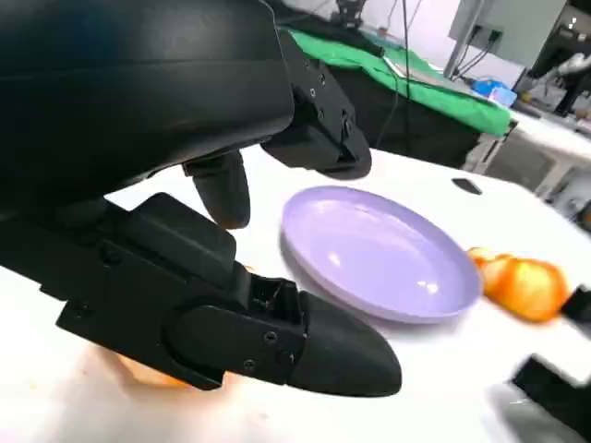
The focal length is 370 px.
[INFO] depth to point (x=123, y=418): 18 centimeters
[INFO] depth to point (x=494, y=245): 48 centimeters
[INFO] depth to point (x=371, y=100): 87 centimeters
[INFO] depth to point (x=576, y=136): 127 centimeters
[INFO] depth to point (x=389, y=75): 85 centimeters
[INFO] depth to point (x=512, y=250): 49 centimeters
